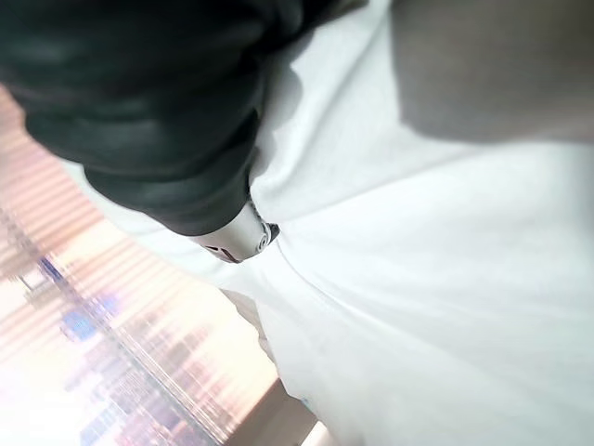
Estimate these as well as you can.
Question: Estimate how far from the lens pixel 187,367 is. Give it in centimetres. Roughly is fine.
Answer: 136 centimetres

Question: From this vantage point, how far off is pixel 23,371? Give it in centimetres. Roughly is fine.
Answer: 109 centimetres

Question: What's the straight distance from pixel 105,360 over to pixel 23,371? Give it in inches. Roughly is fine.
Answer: 11 inches

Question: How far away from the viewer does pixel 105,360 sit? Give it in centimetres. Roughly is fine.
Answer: 122 centimetres

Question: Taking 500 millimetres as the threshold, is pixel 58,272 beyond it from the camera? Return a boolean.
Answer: True

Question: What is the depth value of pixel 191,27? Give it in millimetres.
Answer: 101 millimetres

